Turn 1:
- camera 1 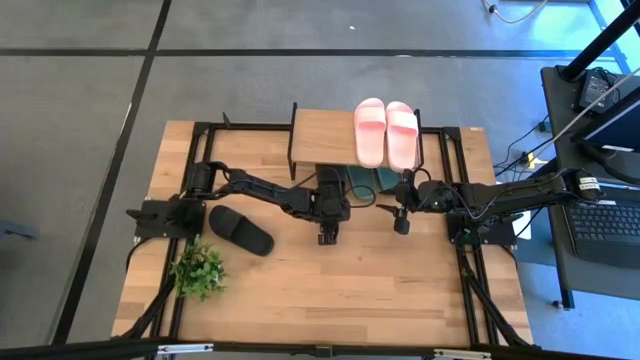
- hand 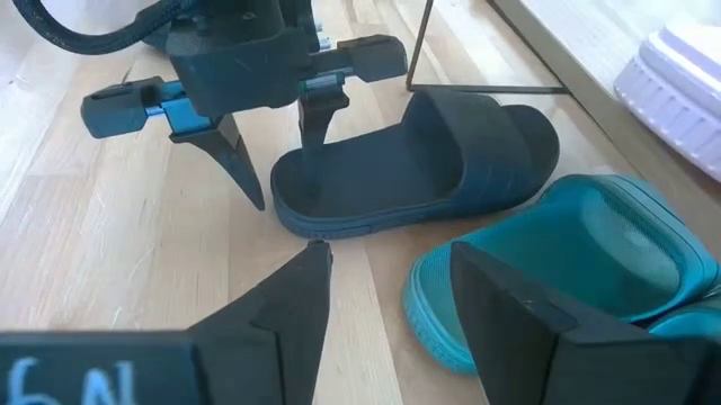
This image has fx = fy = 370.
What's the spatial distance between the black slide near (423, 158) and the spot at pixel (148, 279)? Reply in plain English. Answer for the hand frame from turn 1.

Straight-line distance, the black slide near (423, 158) to the spot at pixel (148, 279): 209 millimetres.

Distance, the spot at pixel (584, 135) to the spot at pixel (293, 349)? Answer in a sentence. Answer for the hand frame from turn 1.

From the spot at pixel (584, 135) to the spot at pixel (293, 349) it is 405 millimetres.

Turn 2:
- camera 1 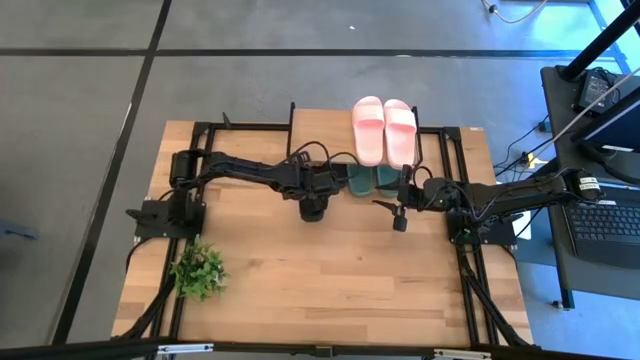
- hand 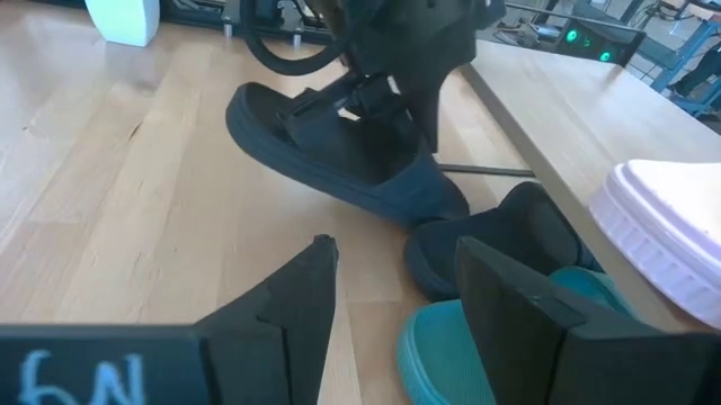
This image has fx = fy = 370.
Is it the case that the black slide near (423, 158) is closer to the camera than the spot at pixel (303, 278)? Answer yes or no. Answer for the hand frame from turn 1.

no

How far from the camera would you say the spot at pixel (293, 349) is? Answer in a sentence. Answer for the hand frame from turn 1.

The camera is separated from the spot at pixel (293, 349) by 68 millimetres.

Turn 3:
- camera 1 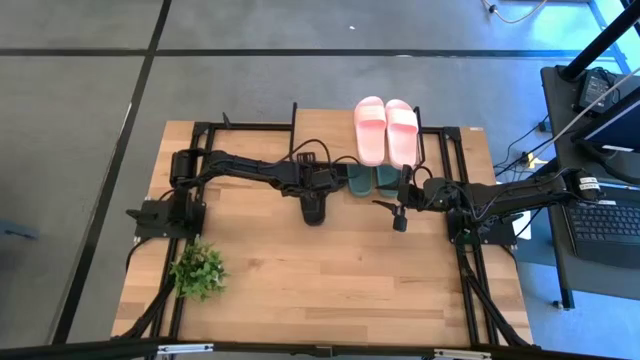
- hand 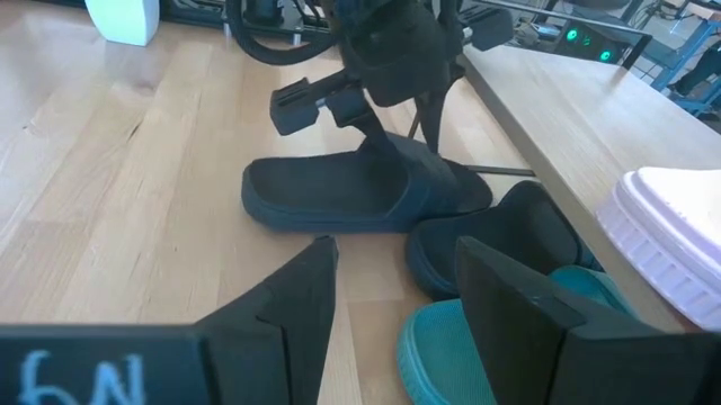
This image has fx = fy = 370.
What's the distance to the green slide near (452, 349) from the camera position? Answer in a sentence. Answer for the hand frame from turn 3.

From the lens, the green slide near (452, 349) is about 249 millimetres away.

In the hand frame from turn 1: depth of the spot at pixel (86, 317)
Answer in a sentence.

The spot at pixel (86, 317) lies at roughly 203 millimetres from the camera.

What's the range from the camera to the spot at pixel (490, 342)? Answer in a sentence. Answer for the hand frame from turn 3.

From the look of it, the spot at pixel (490, 342) is 83 millimetres from the camera.

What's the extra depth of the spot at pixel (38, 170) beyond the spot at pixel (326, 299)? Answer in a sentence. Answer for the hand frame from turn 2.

The depth offset of the spot at pixel (38, 170) relative to the spot at pixel (326, 299) is 202 millimetres.

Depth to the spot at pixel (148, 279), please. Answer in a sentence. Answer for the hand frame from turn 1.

The distance between the lens and the spot at pixel (148, 279) is 221 millimetres.

